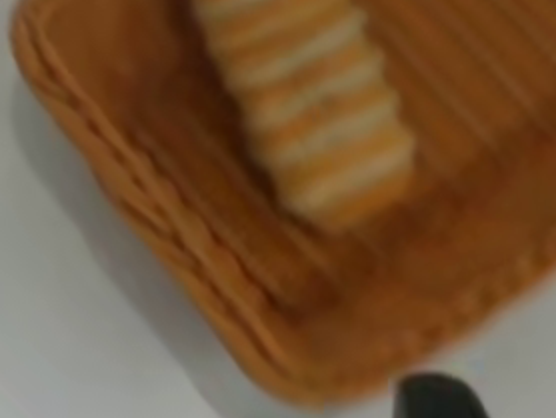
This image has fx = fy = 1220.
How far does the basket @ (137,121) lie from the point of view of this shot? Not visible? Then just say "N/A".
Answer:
53.7 cm
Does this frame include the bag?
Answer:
No
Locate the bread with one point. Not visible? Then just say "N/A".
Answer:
(293,47)
